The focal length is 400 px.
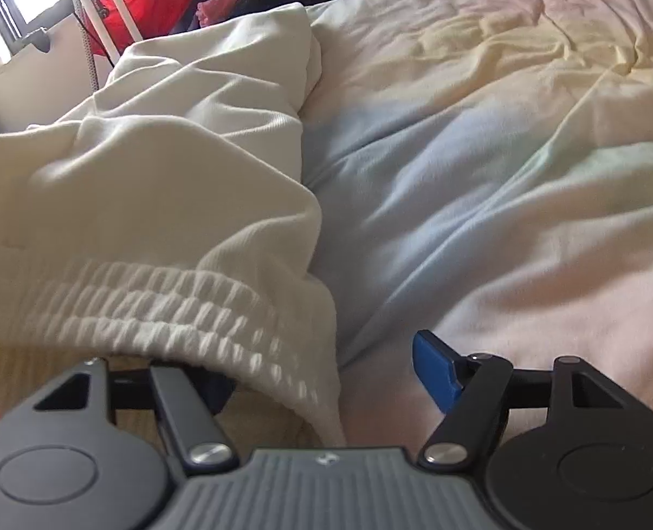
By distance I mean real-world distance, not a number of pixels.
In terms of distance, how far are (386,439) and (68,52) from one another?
1.851m

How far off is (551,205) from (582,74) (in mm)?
195

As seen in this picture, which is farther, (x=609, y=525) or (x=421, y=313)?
(x=421, y=313)

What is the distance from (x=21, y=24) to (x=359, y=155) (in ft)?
6.406

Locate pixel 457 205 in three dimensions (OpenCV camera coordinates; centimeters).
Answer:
(7.4, -3.3, 21.8)

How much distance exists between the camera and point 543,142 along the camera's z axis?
229 mm

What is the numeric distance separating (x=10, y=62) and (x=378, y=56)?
1792 mm

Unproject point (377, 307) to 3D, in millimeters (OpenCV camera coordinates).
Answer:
(25, 21, 196)

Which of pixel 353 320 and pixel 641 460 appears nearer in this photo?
pixel 641 460

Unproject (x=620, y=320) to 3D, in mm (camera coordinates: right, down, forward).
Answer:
(135, 28, 149)

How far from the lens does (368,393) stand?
171 millimetres

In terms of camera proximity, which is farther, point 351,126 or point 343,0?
point 343,0

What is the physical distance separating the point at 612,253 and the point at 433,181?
114mm

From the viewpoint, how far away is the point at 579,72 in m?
0.280

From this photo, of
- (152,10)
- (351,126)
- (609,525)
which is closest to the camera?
(609,525)

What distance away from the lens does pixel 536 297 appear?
17.1 cm

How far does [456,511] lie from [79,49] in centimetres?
187.4

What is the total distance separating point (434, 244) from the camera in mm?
207

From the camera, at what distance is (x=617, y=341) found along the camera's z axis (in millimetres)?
144

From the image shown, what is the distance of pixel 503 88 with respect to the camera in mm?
292

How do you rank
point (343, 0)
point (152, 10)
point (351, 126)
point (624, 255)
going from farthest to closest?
point (152, 10) → point (343, 0) → point (351, 126) → point (624, 255)

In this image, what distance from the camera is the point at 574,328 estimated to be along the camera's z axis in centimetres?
15.5

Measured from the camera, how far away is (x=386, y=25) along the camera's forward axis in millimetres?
450
